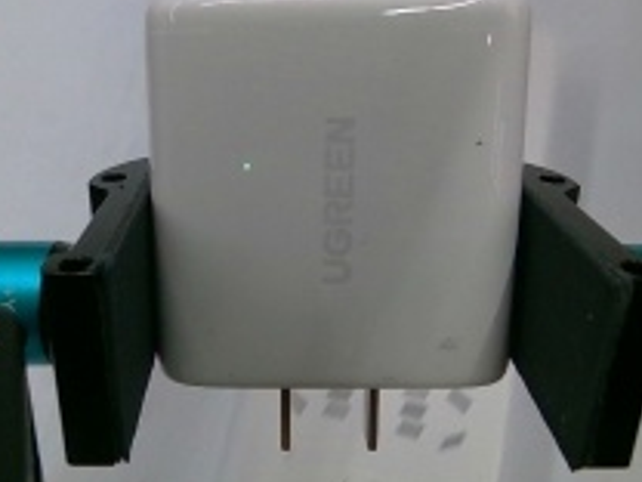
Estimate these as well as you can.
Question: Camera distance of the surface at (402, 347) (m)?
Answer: 0.096 m

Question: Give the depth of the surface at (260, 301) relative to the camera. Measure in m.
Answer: 0.093 m

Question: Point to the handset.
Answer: no handset in view

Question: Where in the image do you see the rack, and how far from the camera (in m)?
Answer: no rack visible

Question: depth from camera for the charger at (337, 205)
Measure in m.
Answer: 0.089 m

